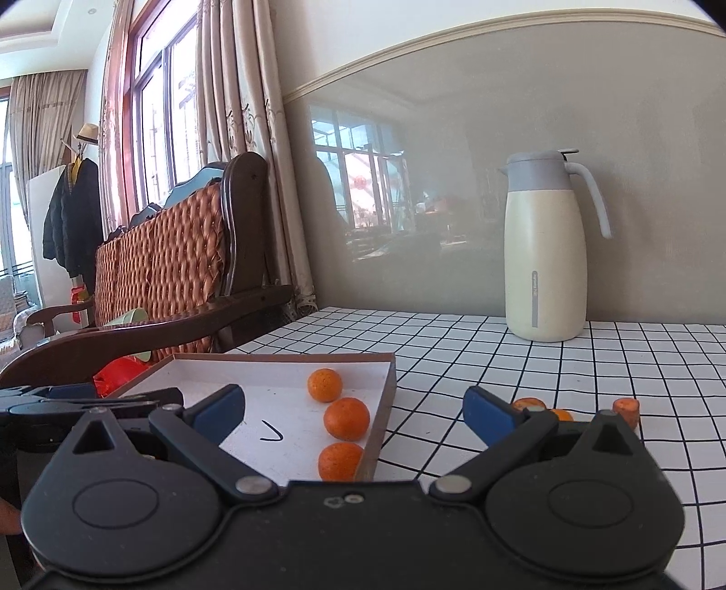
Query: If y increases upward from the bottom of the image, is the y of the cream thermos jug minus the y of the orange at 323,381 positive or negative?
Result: positive
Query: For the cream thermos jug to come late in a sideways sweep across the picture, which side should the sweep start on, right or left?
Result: left
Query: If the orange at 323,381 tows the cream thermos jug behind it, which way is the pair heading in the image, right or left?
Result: left
